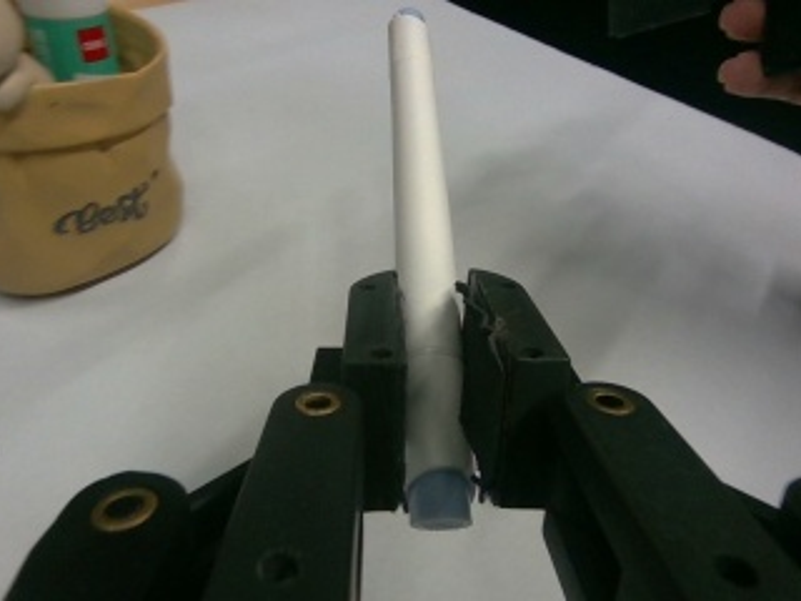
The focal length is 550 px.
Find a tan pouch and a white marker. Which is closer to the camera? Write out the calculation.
Tan pouch: at (38, 176), depth ≈ 16.2 cm
White marker: at (419, 189), depth ≈ 10.5 cm
Compare the depths: 10.5 < 16.2
Closer to the camera: white marker
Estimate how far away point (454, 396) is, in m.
0.087
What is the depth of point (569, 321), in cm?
23.9
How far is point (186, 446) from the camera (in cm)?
16.7
